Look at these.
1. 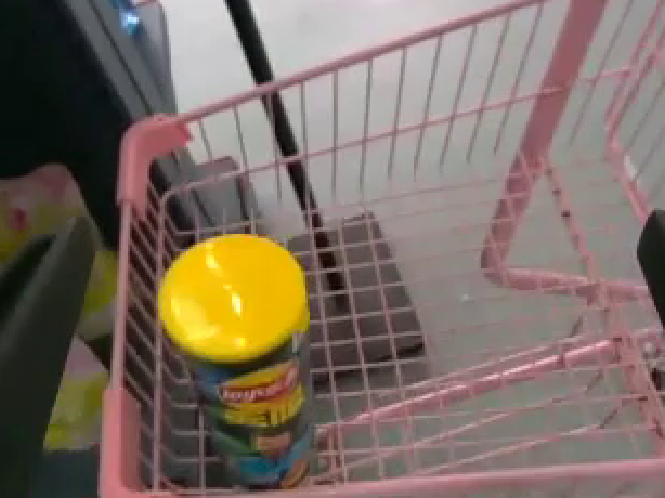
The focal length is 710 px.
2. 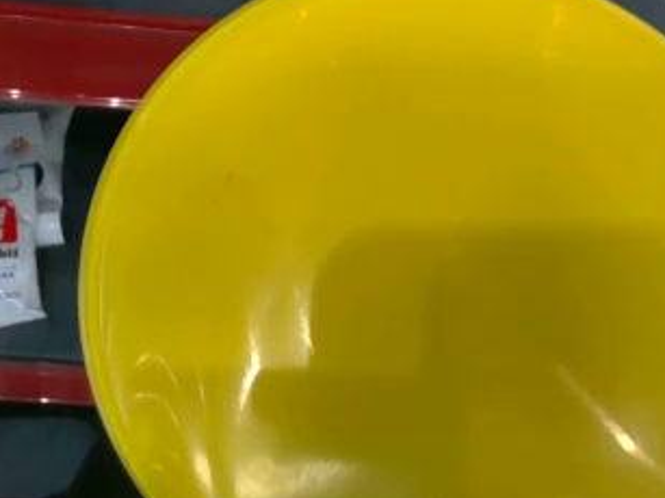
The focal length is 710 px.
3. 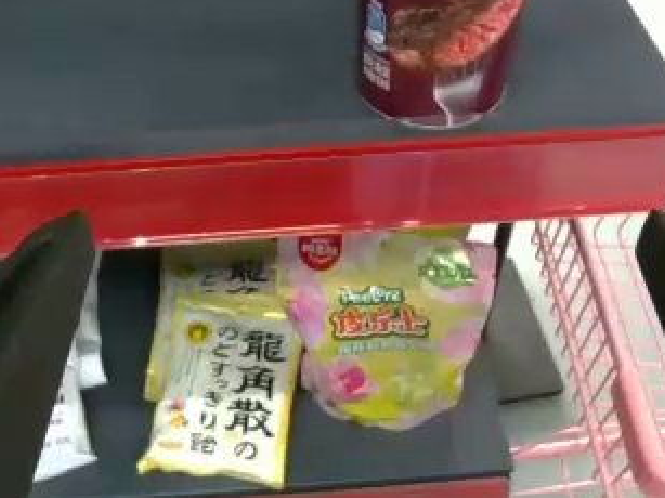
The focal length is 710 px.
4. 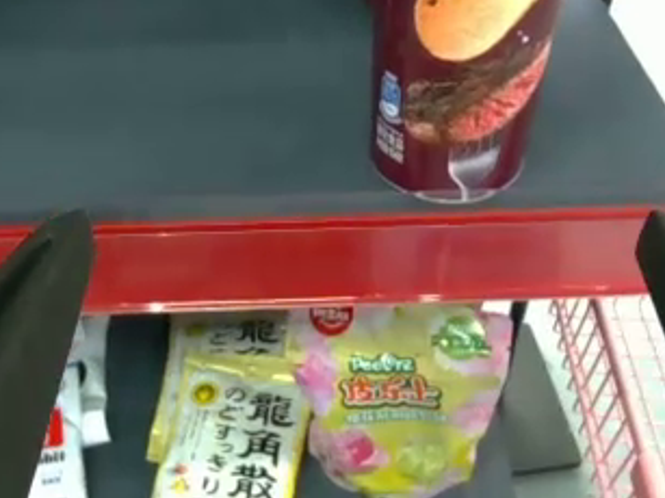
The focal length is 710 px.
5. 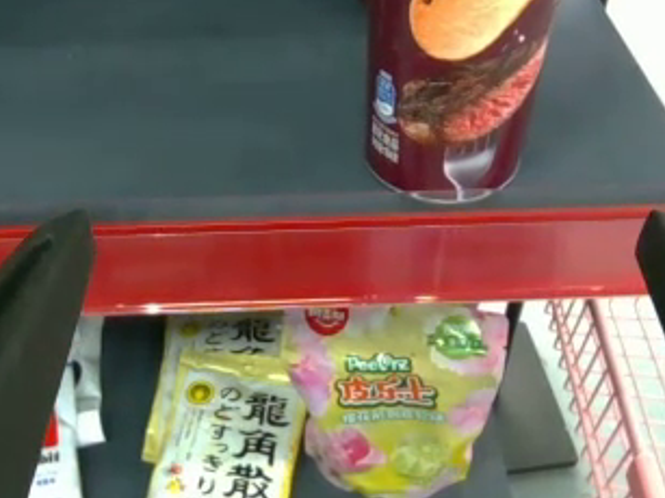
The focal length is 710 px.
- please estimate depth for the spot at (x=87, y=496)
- 634 mm.
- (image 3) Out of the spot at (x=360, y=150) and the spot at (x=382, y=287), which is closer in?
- Closer: the spot at (x=360, y=150)
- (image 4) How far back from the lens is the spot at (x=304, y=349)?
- Estimated at 564 mm.
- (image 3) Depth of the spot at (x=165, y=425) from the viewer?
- The spot at (x=165, y=425) sits about 641 mm away.
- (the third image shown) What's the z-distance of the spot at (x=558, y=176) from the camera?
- Estimated at 315 mm.
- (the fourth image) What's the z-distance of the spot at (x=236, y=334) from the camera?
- About 736 mm.
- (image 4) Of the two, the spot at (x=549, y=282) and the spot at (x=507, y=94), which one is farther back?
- The more distant is the spot at (x=549, y=282).
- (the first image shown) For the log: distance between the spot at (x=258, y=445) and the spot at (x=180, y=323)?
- I'd say 120 mm.
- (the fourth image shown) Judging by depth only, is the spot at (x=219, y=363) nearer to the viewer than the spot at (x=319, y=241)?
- No.
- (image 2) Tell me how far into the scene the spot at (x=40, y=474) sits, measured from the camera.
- Looks like 966 mm.
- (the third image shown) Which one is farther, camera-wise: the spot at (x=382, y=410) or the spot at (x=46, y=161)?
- The spot at (x=382, y=410) is deeper.
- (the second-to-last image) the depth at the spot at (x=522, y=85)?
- 257 mm or so.
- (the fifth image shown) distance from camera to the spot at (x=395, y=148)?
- Around 278 mm.
